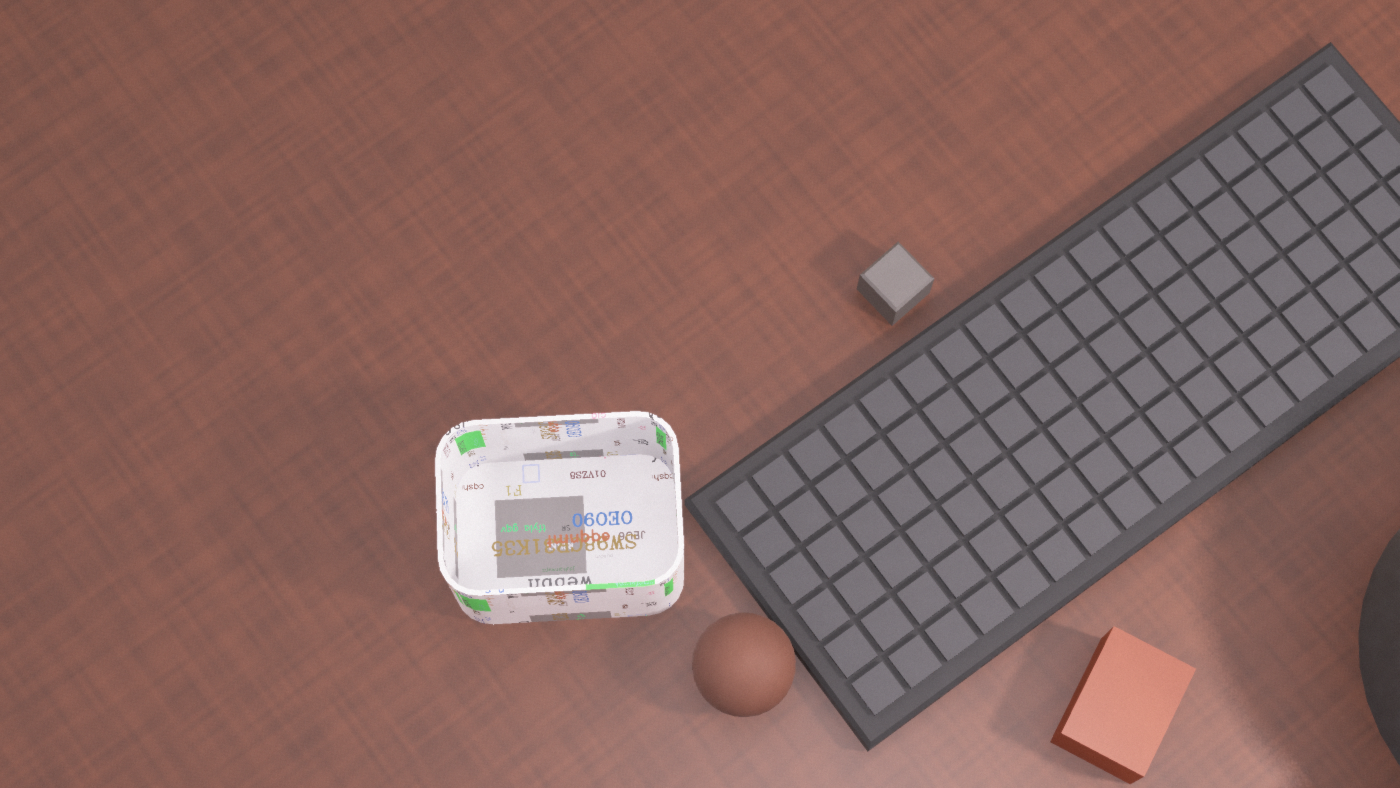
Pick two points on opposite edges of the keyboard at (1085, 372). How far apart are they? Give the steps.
True span: about 13.0 cm
Endpoints: (1009, 269), (1189, 512)
Span in the image = sqrt((1189 - 1009)^2 + (512 - 269)^2) = 302 px
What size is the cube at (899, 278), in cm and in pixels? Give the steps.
True span: about 2.7 cm
Endpoints: (872, 305), (917, 261)
Span in the image = sqrt((917 - 872)^2 + (305 - 261)^2) = 63 px
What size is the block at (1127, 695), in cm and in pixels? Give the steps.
True span: about 5.3 cm
Endpoints: (1094, 764), (1152, 647)
Span in the image = sqrt((1152 - 1094)^2 + (764 - 647)^2) = 131 px
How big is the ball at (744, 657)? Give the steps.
True span: about 4.2 cm
Endpoints: (744, 612), (744, 716)
Span in the image = 716 - 612 = 104 px
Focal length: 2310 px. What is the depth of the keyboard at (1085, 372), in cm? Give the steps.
Depth = focal length * true span / span in the image = 2310 * 13.0 / 302 = 99.4 cm
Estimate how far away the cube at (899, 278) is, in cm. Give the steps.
Depth = focal length * true span / span in the image = 2310 * 2.7 / 63 = 99.0 cm
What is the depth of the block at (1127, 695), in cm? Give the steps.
Depth = focal length * true span / span in the image = 2310 * 5.3 / 131 = 93.5 cm
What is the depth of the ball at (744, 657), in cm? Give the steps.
Depth = focal length * true span / span in the image = 2310 * 4.2 / 104 = 93.3 cm
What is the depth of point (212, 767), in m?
0.959
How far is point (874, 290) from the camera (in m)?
0.993
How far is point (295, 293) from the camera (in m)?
1.013
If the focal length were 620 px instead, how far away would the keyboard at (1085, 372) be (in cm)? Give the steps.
Depth = focal length * true span / span in the image = 620 * 13.0 / 302 = 26.7 cm
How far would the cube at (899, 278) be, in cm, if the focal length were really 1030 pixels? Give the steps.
Depth = focal length * true span / span in the image = 1030 * 2.7 / 63 = 44.1 cm
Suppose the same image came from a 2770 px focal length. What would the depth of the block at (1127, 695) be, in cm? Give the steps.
Depth = focal length * true span / span in the image = 2770 * 5.3 / 131 = 112.1 cm
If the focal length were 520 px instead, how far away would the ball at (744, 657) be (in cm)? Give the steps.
Depth = focal length * true span / span in the image = 520 * 4.2 / 104 = 21.0 cm
